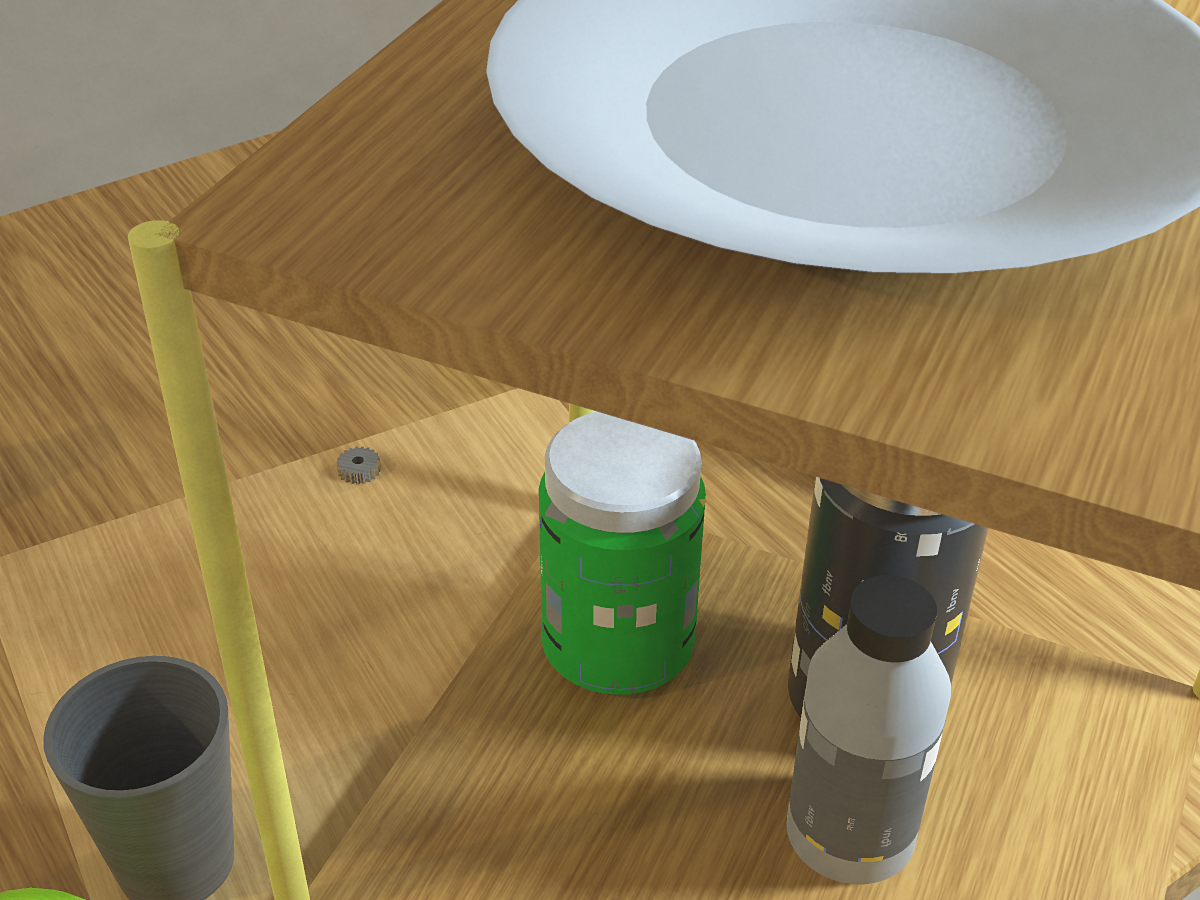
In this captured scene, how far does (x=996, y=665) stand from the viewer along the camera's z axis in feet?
2.297

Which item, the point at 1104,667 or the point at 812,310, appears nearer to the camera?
the point at 812,310

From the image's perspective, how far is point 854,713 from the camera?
555 millimetres

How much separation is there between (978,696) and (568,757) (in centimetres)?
18.3

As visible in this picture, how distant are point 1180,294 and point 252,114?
277.8 centimetres

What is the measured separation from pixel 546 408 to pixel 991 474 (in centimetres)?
53.7

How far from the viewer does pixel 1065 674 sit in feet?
2.285

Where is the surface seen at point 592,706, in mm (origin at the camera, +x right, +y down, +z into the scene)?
(-3, 112, 680)

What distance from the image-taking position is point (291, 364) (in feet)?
2.910

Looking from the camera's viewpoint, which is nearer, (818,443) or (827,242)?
(818,443)

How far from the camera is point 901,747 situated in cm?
55.9

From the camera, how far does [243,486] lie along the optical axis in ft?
2.651

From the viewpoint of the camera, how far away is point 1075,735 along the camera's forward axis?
0.671 meters

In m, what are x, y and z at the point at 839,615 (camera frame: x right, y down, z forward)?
(0.094, 0.065, 0.613)

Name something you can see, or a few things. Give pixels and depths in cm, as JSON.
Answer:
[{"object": "plate", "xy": [865, 122], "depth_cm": 44.2}, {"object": "bottle", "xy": [869, 735], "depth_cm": 55.5}]

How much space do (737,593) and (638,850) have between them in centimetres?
15.1

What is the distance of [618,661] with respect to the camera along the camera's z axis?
26.12 inches

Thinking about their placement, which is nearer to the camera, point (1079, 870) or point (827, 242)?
point (827, 242)
